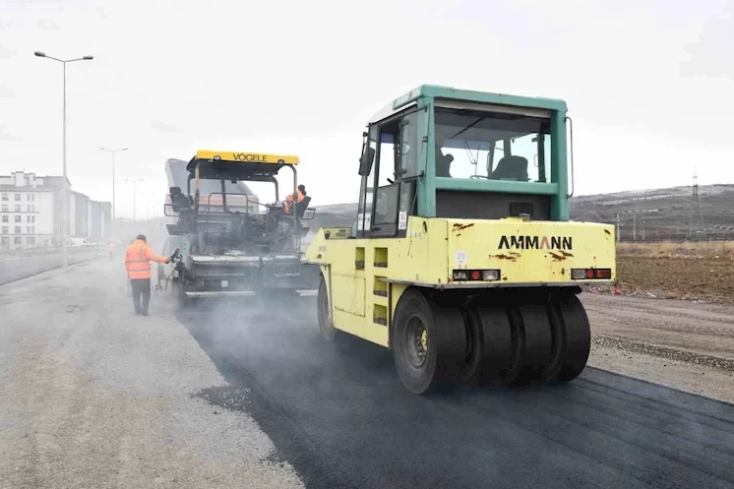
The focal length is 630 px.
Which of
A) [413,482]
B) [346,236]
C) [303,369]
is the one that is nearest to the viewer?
[413,482]

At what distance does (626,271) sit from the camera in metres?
19.3

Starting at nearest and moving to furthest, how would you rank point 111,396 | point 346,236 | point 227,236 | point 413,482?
1. point 413,482
2. point 111,396
3. point 346,236
4. point 227,236

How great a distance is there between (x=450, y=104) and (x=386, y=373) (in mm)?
2646

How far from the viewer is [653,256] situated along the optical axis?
27235 millimetres

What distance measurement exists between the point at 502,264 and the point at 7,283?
16.7 metres

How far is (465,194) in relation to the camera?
18.4ft

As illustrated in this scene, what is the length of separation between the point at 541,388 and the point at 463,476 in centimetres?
223

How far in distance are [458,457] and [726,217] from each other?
72.7 m

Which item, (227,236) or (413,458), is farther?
(227,236)

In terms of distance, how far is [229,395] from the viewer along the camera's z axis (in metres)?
5.35

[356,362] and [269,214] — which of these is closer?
[356,362]

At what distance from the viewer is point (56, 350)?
7.37 m

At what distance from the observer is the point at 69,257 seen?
41.2 meters

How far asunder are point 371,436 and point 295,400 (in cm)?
105

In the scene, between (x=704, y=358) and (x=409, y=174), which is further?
(x=704, y=358)

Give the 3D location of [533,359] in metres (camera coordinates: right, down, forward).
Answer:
(1.41, 0.98, 5.32)

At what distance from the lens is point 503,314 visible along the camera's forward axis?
5249 mm

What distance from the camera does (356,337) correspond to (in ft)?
26.1

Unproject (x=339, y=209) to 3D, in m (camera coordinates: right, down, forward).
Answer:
(-2.71, -3.56, 63.15)

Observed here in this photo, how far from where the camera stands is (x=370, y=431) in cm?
437

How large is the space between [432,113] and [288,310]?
6.37 metres

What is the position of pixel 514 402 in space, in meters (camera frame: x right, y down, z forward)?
(1.20, 1.29, 5.13)
